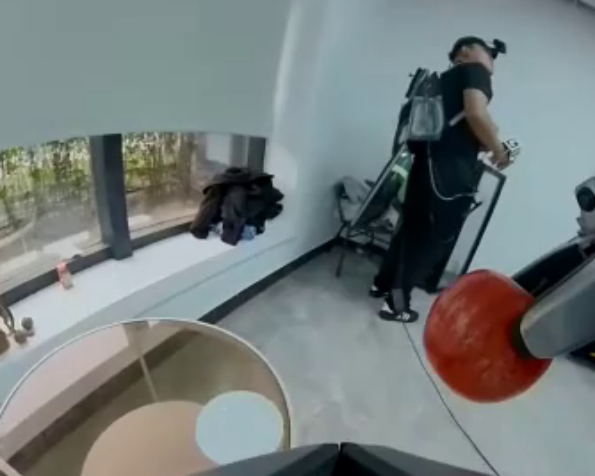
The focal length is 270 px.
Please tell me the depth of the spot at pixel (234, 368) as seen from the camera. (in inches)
24
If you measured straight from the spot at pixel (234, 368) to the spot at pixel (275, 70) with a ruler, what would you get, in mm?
1683
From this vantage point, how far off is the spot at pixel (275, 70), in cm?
163
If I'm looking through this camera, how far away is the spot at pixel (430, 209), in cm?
135
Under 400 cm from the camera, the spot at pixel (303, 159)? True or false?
true
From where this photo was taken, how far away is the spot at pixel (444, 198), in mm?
1291
